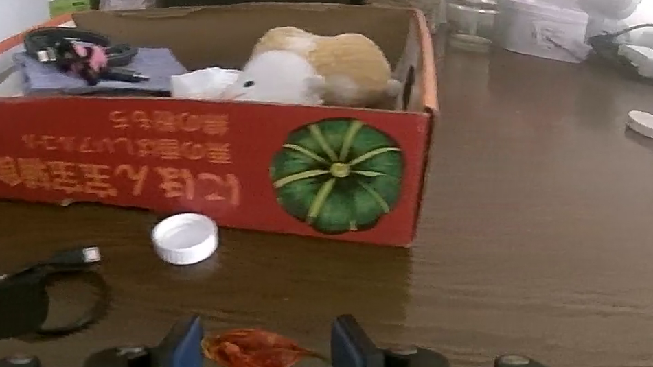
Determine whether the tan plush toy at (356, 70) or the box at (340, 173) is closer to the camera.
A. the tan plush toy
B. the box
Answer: B
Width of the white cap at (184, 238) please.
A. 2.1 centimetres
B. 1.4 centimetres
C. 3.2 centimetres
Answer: C
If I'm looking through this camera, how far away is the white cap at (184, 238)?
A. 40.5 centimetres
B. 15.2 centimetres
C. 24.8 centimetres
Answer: C
